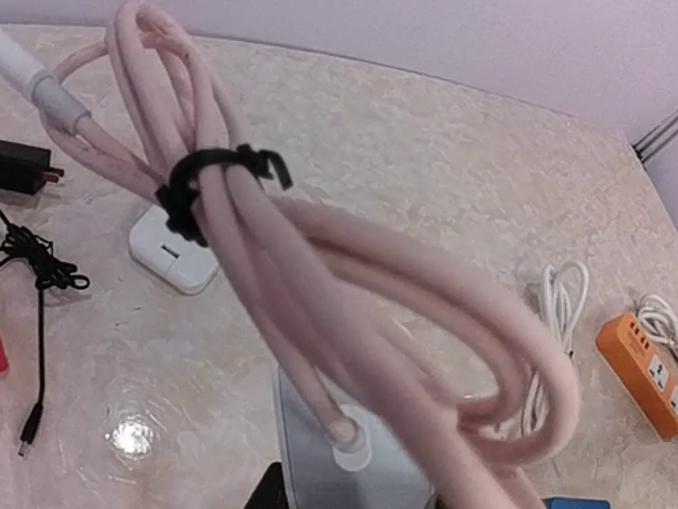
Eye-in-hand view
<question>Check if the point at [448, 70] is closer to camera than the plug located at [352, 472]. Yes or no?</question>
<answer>no</answer>
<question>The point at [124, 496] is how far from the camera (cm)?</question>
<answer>approximately 24.5 cm</answer>
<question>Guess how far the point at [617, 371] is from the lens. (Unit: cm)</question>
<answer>approximately 45.0 cm</answer>
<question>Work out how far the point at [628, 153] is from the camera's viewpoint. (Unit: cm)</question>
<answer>approximately 74.4 cm</answer>
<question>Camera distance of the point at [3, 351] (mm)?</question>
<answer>approximately 247 mm</answer>
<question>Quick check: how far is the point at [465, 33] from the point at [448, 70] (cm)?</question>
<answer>approximately 6.2 cm</answer>
